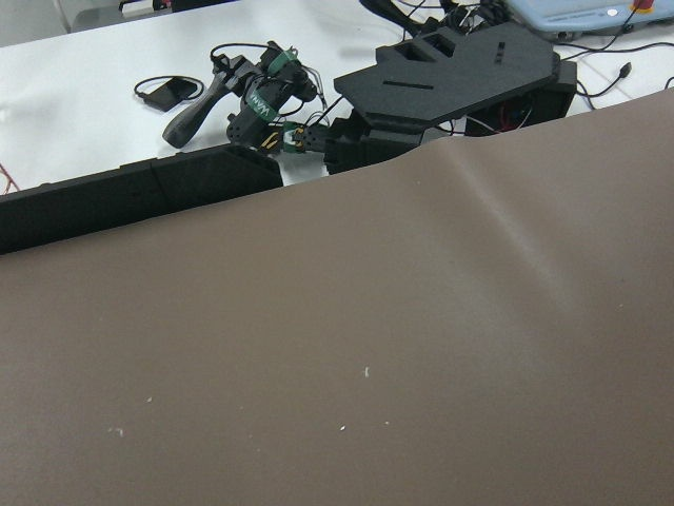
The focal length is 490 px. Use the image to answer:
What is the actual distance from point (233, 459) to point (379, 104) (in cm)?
35.5

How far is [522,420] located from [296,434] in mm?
143

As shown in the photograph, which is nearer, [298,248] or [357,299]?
[357,299]

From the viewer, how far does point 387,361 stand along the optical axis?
0.339 metres

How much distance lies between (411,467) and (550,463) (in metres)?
0.082

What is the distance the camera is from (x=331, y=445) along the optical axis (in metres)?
0.305

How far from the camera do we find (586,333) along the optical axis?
1.123 ft

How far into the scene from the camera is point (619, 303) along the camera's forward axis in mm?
356

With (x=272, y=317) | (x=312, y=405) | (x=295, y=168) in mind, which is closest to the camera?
(x=312, y=405)

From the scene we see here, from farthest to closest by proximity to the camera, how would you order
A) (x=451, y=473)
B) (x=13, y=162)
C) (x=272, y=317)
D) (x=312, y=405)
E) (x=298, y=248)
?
(x=13, y=162), (x=298, y=248), (x=272, y=317), (x=312, y=405), (x=451, y=473)

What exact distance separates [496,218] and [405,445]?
0.686ft

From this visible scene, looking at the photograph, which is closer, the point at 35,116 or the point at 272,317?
the point at 272,317

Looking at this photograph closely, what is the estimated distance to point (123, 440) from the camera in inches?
12.41

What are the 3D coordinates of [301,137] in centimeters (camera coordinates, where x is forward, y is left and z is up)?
(60.8, 4.4, 14.7)

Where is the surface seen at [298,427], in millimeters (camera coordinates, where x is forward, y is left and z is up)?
(314, 25, -110)

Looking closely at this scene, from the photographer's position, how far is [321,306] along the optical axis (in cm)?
37.1

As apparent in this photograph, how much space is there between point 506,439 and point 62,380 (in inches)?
11.88

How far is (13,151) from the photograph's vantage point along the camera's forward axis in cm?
69.0

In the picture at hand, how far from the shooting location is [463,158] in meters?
0.467

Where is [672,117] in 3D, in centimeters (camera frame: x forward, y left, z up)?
(48.7, -33.5, 13.8)

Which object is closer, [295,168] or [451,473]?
[451,473]

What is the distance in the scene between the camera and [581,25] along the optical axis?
76.7 centimetres

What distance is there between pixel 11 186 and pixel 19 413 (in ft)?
1.386
